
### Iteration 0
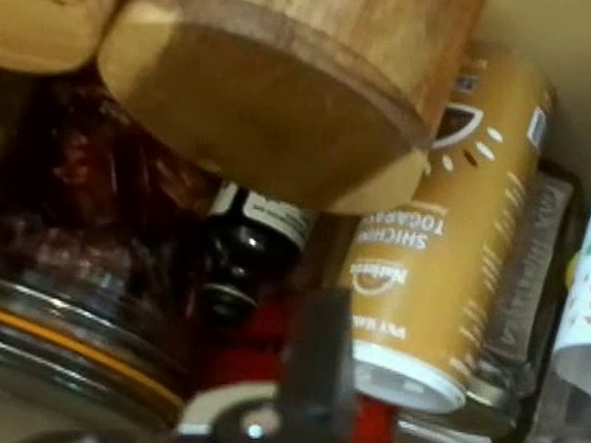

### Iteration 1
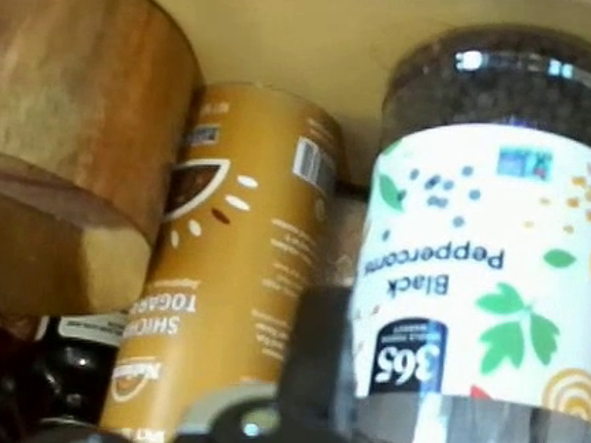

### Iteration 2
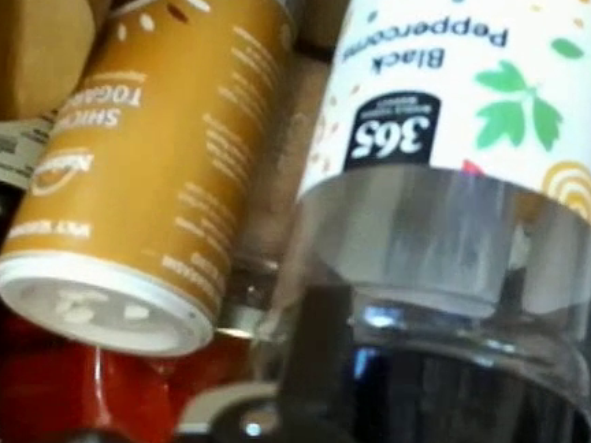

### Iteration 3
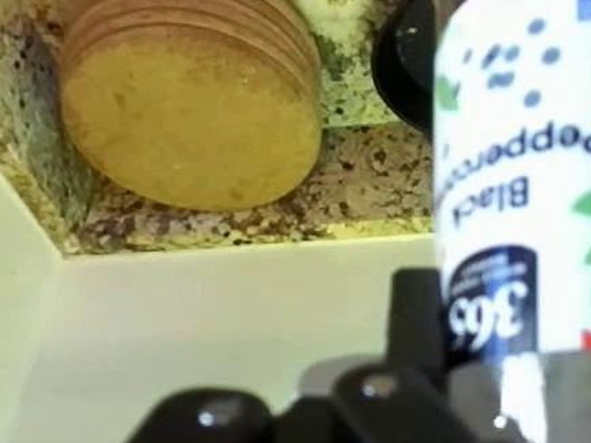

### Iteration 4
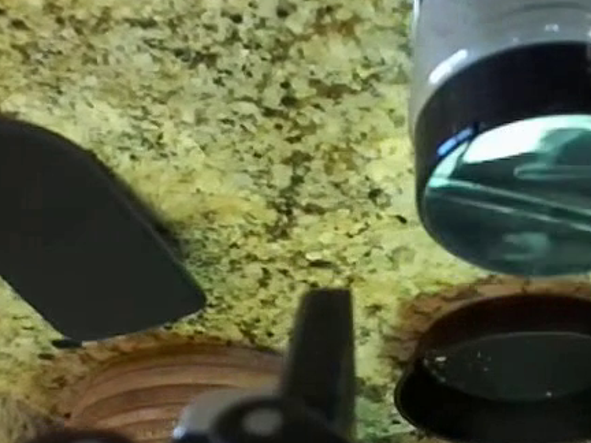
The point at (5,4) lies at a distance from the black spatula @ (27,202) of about 0.119 metres.
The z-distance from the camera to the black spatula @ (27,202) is 0.491 metres.
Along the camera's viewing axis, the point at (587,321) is 0.541 metres out.
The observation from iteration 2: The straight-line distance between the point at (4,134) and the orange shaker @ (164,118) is 0.102 metres.
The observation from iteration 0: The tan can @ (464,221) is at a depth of 0.298 metres.
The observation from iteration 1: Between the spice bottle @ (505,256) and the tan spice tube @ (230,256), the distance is 0.083 metres.
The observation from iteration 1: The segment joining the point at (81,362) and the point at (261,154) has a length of 0.111 metres.
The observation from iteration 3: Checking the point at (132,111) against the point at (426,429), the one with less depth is the point at (426,429).
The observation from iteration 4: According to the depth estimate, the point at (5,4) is 0.399 metres from the camera.
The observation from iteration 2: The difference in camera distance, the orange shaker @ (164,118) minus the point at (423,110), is 0.048 metres.
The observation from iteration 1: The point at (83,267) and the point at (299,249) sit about 0.057 metres from each other.
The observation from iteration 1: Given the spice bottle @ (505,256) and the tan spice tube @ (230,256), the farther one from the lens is the tan spice tube.
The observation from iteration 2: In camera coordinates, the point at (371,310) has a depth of 0.168 metres.
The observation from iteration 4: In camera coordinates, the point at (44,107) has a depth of 0.447 metres.
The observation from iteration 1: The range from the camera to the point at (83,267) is 0.255 metres.
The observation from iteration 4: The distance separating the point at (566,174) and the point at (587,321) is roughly 0.345 metres.
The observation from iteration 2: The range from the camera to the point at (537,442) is 0.162 metres.
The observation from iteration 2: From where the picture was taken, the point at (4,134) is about 0.317 metres away.
